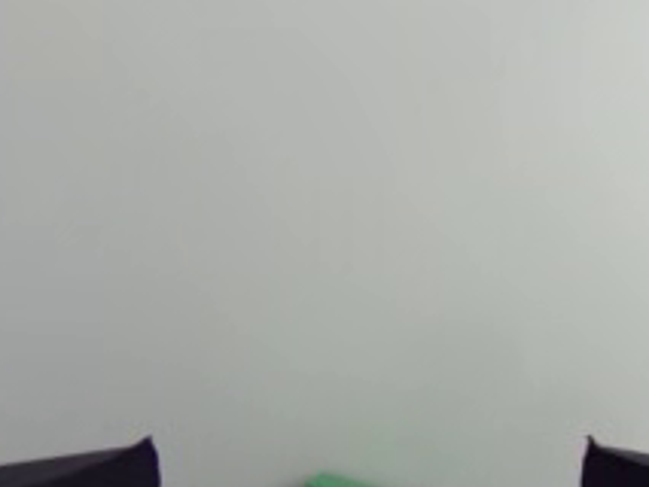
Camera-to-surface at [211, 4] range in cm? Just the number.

21.4

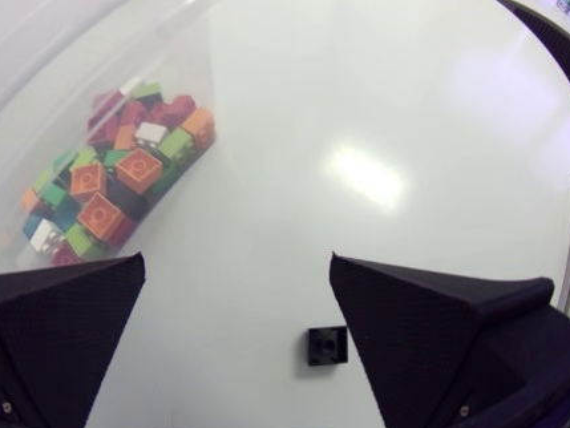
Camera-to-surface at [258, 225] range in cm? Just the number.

28.0

